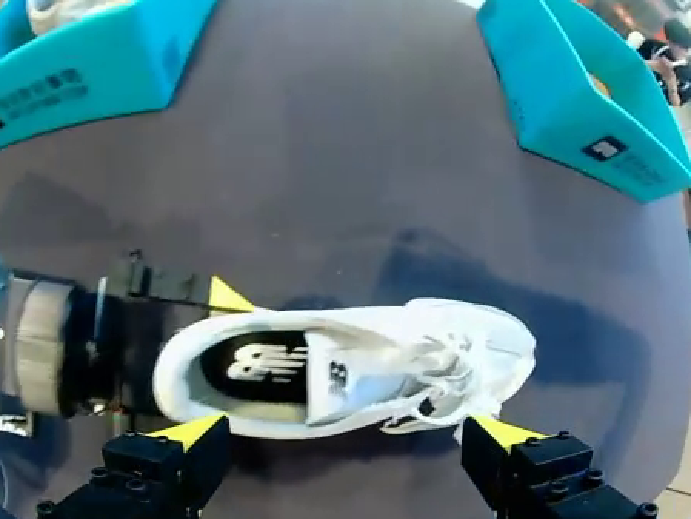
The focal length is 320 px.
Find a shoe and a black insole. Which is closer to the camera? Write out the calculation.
Shoe: at (417, 365), depth: about 19.1 cm
Black insole: at (260, 365), depth: about 21.7 cm
Comparison: 19.1 < 21.7
Closer to the camera: shoe
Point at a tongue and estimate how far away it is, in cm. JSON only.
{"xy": [350, 378], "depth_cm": 17.2}
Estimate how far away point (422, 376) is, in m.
0.193
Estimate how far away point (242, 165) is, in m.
0.264
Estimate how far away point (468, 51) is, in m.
0.340
